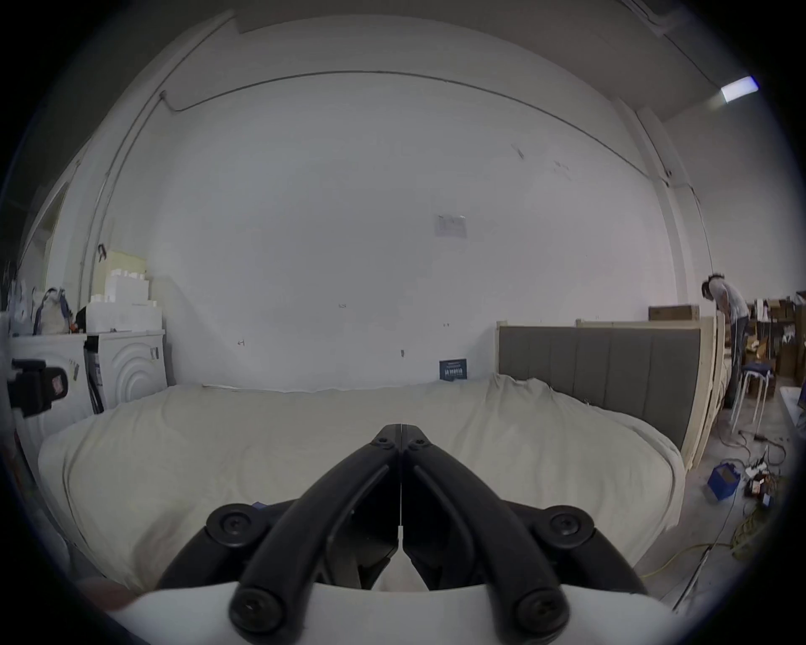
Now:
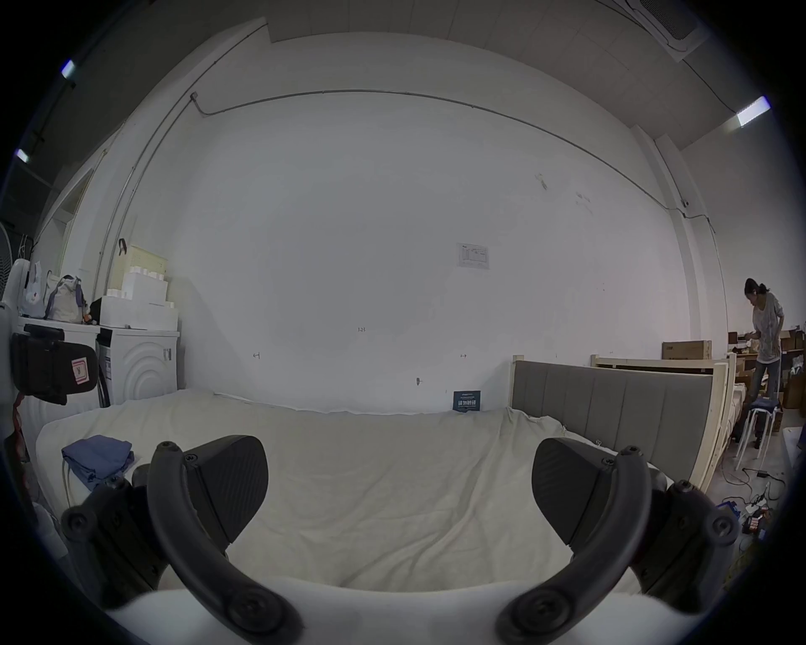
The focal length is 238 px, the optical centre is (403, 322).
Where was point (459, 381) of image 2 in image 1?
[444, 351]
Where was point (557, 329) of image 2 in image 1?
[540, 294]
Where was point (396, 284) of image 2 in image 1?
[373, 258]
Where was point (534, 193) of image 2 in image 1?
[509, 161]
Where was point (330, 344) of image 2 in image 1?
[312, 323]
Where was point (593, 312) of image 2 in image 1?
[576, 276]
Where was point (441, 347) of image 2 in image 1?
[423, 318]
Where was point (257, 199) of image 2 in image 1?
[230, 188]
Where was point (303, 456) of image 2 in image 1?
[290, 433]
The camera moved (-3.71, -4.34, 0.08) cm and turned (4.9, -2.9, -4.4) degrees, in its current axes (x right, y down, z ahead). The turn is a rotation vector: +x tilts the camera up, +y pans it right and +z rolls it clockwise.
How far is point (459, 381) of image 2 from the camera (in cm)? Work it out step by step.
Same point in image 1: (444, 351)
Lens distortion: small
Corrected for the turn = (444, 351) rotated by (-4.9, 2.9, 4.4) degrees = (454, 376)
Parallax in x = 454 - 459 = -5 px, too small to triangulate
Estimated depth ≈ 138.7 cm
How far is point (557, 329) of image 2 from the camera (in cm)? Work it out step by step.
Same point in image 1: (540, 294)
Lens distortion: too large to triangulate
Estimated depth ≈ 151.1 cm
